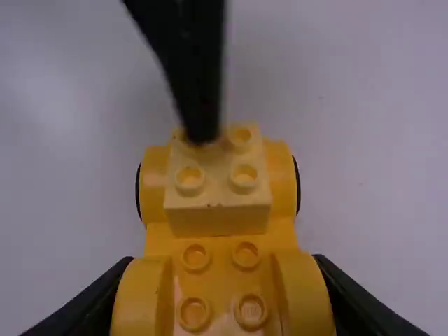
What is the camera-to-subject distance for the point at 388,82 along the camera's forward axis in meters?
0.181

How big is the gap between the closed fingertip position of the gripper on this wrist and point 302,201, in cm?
5.3

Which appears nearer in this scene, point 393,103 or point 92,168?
point 92,168

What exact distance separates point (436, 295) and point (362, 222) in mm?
35

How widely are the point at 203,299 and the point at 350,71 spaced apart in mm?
183

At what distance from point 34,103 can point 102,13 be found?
0.458 feet

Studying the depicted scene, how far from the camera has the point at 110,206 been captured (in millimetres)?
130

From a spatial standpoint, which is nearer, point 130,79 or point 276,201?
point 276,201

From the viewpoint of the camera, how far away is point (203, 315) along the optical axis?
0.072 m

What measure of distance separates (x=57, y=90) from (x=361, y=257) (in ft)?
0.696

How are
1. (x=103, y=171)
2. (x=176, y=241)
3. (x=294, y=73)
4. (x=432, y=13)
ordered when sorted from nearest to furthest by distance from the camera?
(x=176, y=241), (x=103, y=171), (x=294, y=73), (x=432, y=13)

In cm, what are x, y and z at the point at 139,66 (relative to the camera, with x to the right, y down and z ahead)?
(-6.4, -7.8, 20.5)

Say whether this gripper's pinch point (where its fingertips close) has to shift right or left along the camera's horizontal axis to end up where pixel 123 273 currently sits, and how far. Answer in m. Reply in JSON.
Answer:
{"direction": "left", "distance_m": 0.027}

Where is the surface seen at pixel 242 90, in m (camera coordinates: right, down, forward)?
(0.012, -0.053, 0.181)

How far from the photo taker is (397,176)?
0.134 m

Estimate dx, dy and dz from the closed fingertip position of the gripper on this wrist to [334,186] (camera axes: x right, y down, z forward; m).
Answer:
(0.052, -0.027, 0.037)

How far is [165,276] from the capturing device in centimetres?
7.1

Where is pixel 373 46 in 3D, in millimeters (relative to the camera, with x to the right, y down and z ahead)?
(114, -96, 209)

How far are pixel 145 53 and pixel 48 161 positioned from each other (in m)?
0.116

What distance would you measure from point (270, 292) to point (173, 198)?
3.8 centimetres

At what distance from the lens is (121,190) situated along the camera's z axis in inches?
5.35

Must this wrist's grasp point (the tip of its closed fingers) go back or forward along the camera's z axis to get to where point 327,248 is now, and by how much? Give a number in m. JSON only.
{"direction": "forward", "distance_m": 0.019}

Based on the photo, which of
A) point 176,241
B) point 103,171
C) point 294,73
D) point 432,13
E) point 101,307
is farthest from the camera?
point 432,13

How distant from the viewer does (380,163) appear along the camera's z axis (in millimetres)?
139

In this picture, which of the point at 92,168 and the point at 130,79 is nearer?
the point at 92,168

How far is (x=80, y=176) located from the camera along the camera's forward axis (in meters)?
0.142

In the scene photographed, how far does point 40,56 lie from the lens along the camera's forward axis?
22.1cm
